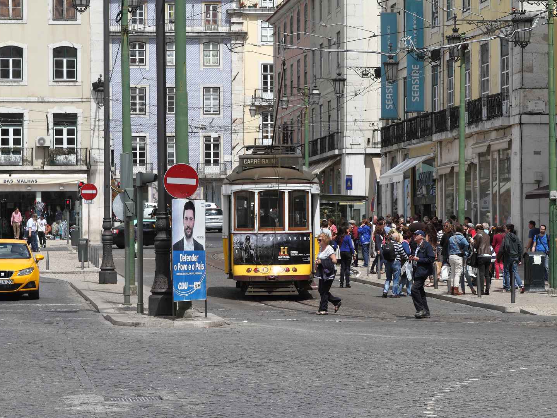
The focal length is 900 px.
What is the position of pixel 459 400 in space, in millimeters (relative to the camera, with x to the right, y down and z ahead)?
(1627, 1714, 8128)

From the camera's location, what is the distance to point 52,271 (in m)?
28.4

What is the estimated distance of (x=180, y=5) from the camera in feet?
49.2

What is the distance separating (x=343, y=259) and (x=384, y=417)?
1640 centimetres

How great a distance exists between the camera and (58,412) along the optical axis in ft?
24.8

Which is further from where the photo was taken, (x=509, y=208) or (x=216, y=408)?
(x=509, y=208)

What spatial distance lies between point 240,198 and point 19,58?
32236 millimetres

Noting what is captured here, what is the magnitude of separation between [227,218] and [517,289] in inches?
303

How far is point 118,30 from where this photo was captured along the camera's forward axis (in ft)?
238

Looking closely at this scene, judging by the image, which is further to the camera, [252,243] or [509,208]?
[509,208]

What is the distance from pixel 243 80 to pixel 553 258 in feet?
178

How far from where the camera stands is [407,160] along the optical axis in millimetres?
43826

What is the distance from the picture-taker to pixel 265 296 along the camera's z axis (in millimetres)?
21999

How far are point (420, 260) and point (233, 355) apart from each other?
6.72 metres

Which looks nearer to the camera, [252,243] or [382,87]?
[252,243]

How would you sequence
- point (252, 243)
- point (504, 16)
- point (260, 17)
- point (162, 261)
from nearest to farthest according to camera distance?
point (162, 261)
point (252, 243)
point (504, 16)
point (260, 17)

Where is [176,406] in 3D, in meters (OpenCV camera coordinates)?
(-0.88, 1.72, 7.86)

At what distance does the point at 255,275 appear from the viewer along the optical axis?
20.3 meters

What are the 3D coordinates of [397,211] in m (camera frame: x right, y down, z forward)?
(6.10, 0.11, 46.26)

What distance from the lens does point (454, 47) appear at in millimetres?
24745

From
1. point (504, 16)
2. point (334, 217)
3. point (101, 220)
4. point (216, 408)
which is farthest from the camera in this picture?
point (101, 220)

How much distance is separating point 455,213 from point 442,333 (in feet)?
83.2

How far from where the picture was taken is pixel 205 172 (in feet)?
240
